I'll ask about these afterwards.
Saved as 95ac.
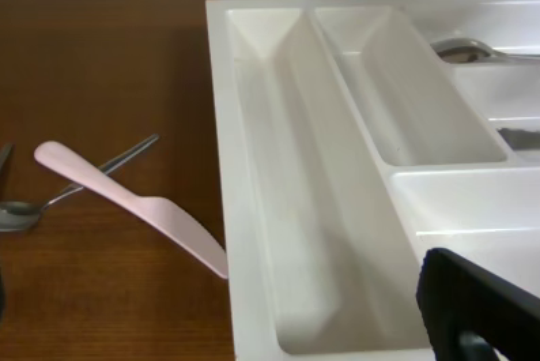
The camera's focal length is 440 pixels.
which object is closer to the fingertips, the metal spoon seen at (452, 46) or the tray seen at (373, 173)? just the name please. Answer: the tray
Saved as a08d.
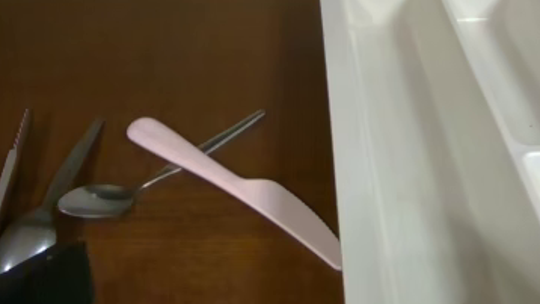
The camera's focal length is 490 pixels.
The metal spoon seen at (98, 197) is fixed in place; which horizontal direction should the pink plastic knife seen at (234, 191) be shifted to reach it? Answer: left
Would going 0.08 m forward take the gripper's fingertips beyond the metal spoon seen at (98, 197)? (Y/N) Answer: N
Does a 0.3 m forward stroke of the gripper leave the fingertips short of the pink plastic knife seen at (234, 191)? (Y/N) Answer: N
